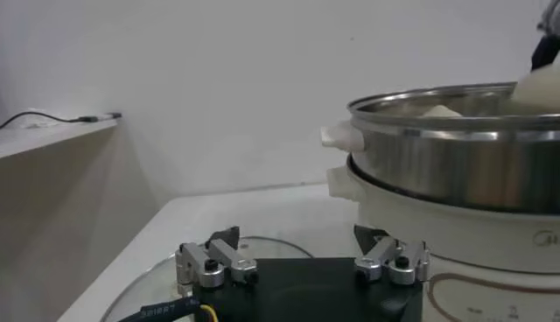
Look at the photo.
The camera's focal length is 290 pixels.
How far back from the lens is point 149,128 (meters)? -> Around 0.682 meters
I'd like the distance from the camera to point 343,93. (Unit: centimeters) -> Around 64.7 centimeters
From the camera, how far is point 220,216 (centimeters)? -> Around 59.8 centimeters
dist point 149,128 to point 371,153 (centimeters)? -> Around 56.7 centimeters
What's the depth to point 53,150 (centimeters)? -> Around 70.3 centimeters
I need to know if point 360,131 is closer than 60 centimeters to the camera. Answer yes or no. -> Yes
